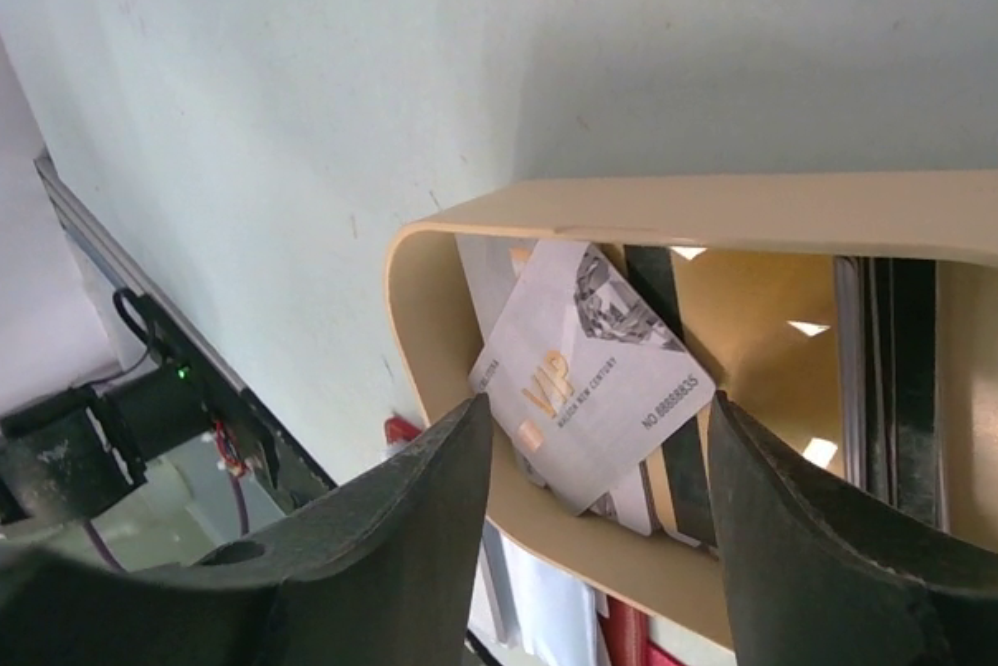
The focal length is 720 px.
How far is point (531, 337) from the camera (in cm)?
18.8
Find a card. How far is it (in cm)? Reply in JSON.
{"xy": [594, 369], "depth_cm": 17.6}
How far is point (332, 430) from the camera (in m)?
0.423
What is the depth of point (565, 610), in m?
0.282
